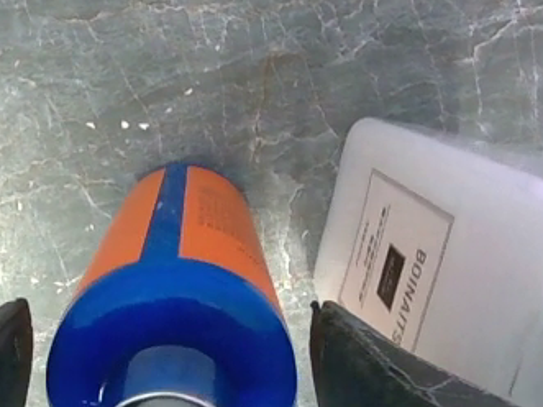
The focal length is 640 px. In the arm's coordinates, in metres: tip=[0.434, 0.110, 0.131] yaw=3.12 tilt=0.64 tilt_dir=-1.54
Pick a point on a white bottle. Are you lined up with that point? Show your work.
White bottle: at (507, 266)
Spot straight below the gripper: (169, 323)
Gap right in the picture ≈ 0.065 m
Gap up in the picture ≈ 0.021 m
Picture right, in the arm's axes = (cos(yaw), sin(yaw)) = (cos(3.12), sin(3.12)) = (-1.000, 0.022)
Picture up, in the arm's axes = (-sin(yaw), cos(yaw)) = (-0.022, -1.000)
Move = gap right · picture right + gap up · picture up = 0.065 · (-1.000, 0.022) + 0.021 · (-0.022, -1.000) = (-0.065, -0.020) m
New position = tip + move = (0.434, 0.110) + (-0.065, -0.020) = (0.369, 0.090) m
Distance to move = √((-0.065)² + (-0.020)²) = 0.068 m
Lined up (within 0.02 m)? 0.068 ≥ 0.02, so no
